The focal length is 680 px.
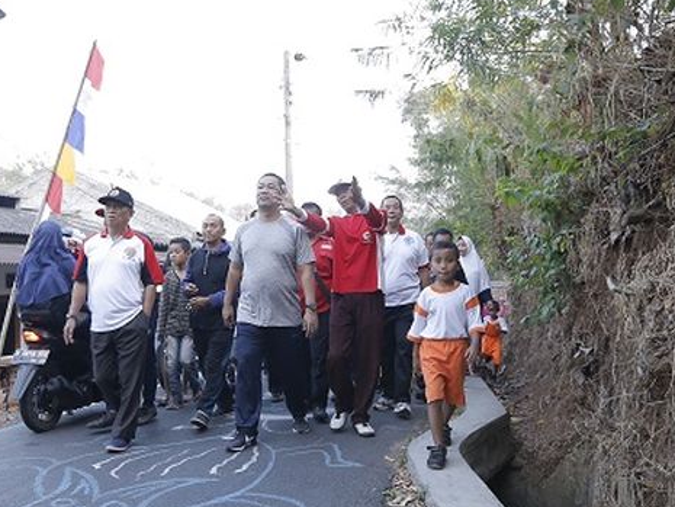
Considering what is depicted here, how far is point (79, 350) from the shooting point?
5.70 m

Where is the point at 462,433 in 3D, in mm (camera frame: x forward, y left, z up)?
(4566, -836, -1210)

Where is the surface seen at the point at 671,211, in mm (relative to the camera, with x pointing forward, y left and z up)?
(3673, -1769, 221)

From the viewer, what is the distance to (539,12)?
18.5ft

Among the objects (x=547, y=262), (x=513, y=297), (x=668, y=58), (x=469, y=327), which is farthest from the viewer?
(x=513, y=297)

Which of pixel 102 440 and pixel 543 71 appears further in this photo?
pixel 543 71

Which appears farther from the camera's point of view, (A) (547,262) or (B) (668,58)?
(A) (547,262)

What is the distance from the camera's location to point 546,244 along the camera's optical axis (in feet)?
16.9

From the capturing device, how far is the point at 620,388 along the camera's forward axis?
13.3 ft

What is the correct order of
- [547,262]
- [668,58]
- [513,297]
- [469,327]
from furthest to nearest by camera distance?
[513,297] > [547,262] > [469,327] > [668,58]

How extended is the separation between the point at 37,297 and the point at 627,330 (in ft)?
14.3

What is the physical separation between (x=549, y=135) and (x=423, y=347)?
6.09ft

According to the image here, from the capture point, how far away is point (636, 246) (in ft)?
13.5

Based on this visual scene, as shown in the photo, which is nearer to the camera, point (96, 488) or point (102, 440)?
point (96, 488)

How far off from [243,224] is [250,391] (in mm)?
1180

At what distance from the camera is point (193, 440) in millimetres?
4948

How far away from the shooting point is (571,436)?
5189 millimetres

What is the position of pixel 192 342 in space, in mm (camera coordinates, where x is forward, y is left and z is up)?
(6336, 1365, -834)

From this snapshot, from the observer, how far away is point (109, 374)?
4.91 m

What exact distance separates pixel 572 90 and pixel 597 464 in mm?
2465

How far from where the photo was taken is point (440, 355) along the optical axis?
13.6ft

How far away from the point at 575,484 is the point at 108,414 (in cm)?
370

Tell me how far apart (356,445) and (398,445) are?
0.29 m
